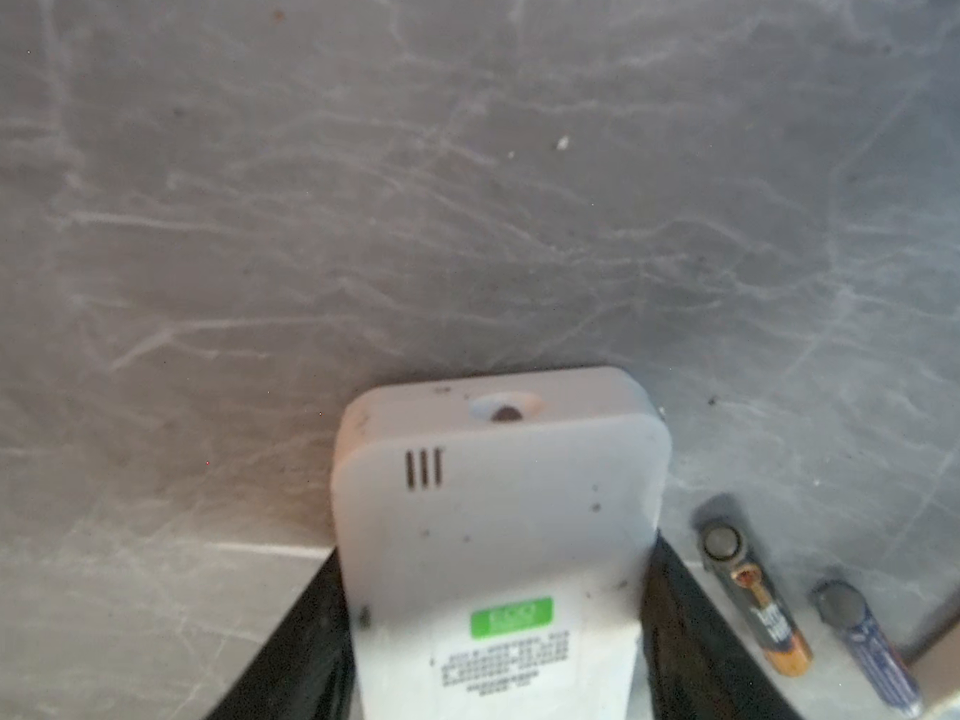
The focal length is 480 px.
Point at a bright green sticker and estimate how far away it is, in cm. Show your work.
Position in the image: (526, 614)
Edges: (471, 627), (553, 609)
Apparent size = sqrt((553 - 471)**2 + (627 - 609)**2) = 84 px
Physical size ~ 1.5 cm
Distance = focal length * physical size / apparent size = 480 * 1.5 / 84 = 8.6 cm
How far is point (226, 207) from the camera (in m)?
0.076
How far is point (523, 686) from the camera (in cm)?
9.2
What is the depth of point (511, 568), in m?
0.081
